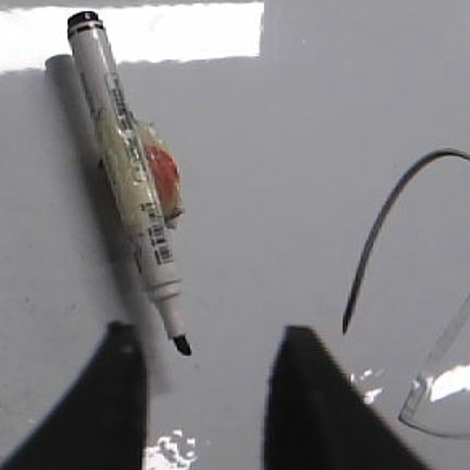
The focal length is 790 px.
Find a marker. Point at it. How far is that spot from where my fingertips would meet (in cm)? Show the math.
Where the fingertips would meet: pixel (210, 381), depth ≈ 11.6 cm
Marker: pixel (124, 160), depth ≈ 28.7 cm
Ahead = object depth - fingertip depth = 28.7 - 11.6 = 17.1 cm
Right of the fingertips ≈ -3.2 cm
Down from the fingertips ≈ -3.2 cm
Straight-line distance = √(ahead² + right² + down²) = √(17.1² + (-3.2)² + (-3.2)²) = 17.7 cm
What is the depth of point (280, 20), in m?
0.366
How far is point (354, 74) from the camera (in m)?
0.374
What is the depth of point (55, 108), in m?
0.302
